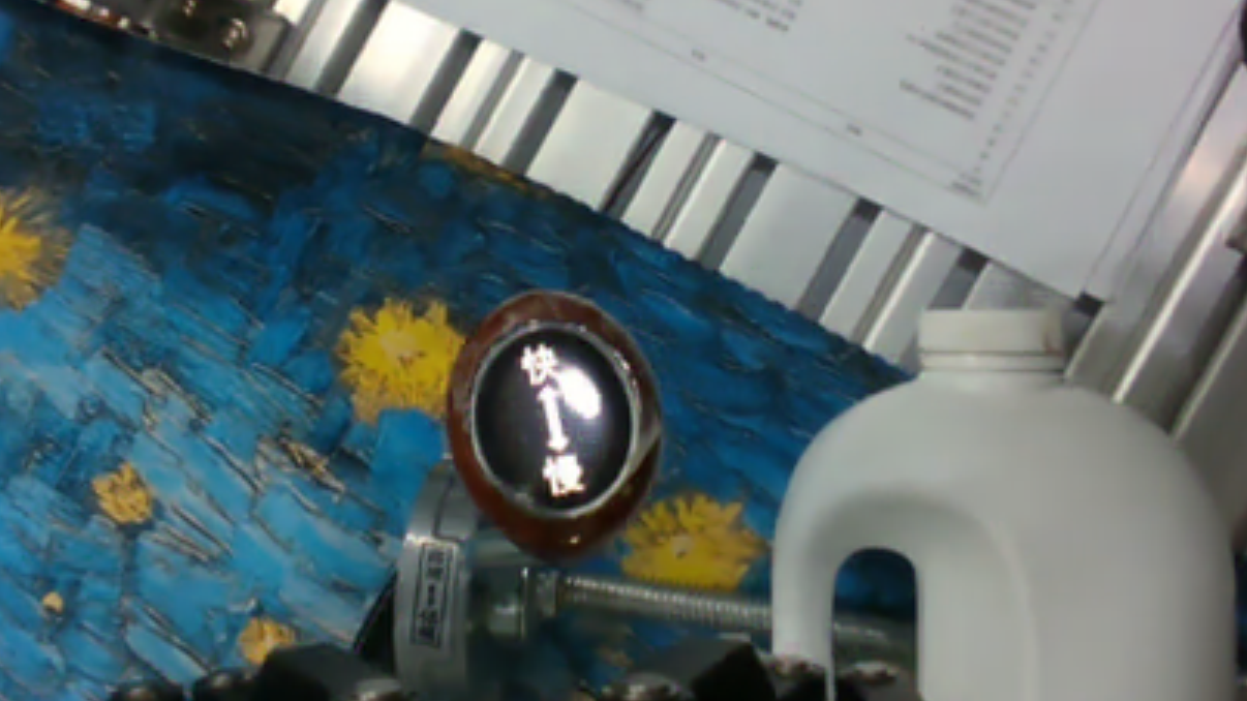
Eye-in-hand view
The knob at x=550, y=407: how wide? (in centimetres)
4 centimetres or so.
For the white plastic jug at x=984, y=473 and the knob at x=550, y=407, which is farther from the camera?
My answer is the white plastic jug.
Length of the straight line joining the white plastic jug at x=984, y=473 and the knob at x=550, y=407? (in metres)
Around 0.17 metres, point to point.
